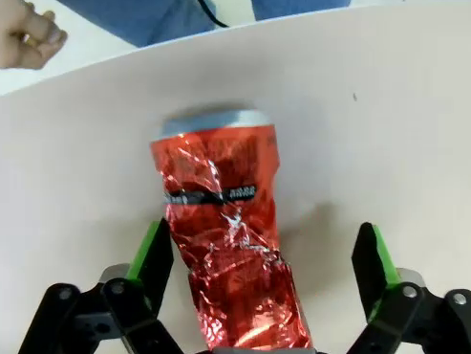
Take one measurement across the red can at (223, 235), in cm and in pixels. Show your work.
True size ≈ 4.0 cm
Edge pixels: (176, 244), (276, 227)
Size in the image = sqrt((276 - 176)^2 + (244 - 227)^2) = 101 px
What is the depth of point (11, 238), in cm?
16.3
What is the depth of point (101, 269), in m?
0.166
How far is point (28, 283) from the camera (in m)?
0.164
